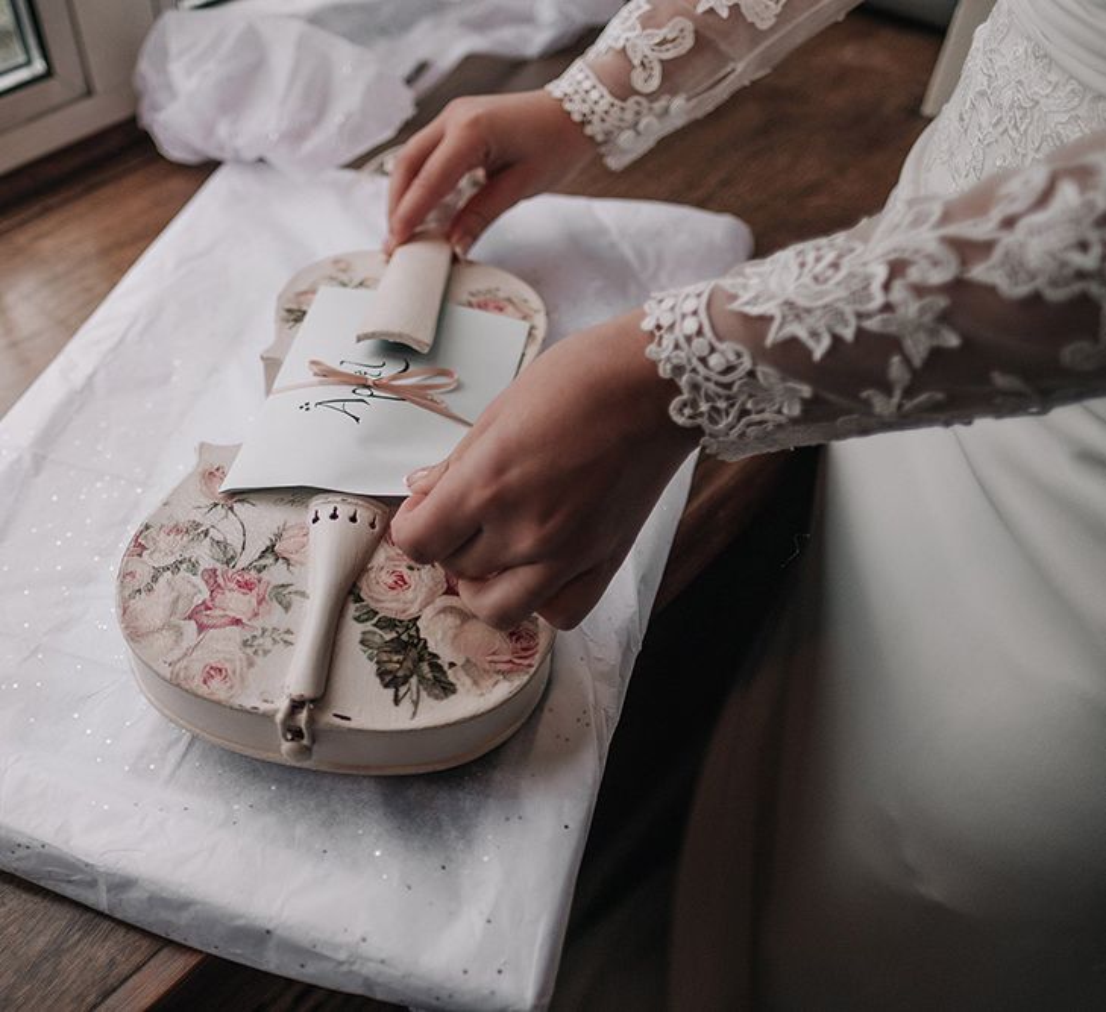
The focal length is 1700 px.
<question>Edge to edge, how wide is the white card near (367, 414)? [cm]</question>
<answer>I'd say 10.7 cm.</answer>
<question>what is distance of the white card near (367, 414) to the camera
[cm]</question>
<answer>It's 81.6 cm away.</answer>
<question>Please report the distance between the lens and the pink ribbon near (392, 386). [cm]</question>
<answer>Looks like 83.2 cm.</answer>
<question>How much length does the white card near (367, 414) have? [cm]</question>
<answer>I make the white card near (367, 414) about 16.5 cm.</answer>
